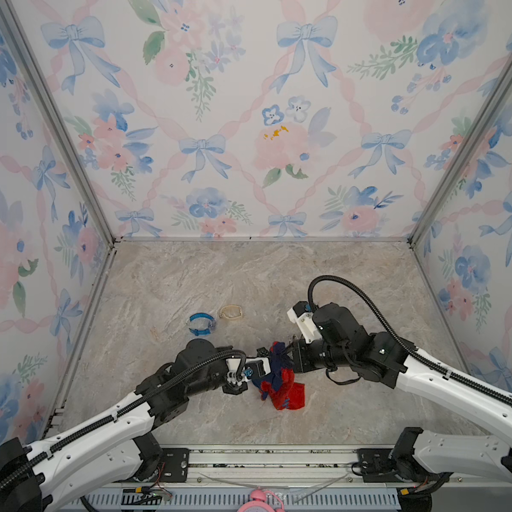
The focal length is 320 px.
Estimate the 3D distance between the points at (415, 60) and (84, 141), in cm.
93.9
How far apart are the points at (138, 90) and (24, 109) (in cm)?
28.3
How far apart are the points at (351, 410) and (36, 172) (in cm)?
104.6
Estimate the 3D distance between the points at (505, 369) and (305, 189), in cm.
77.1
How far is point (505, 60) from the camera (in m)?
0.80
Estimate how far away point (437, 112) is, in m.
0.90
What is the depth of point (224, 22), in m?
0.76
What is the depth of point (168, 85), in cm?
85.0
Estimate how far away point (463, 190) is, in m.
1.01
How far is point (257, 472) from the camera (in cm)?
75.5
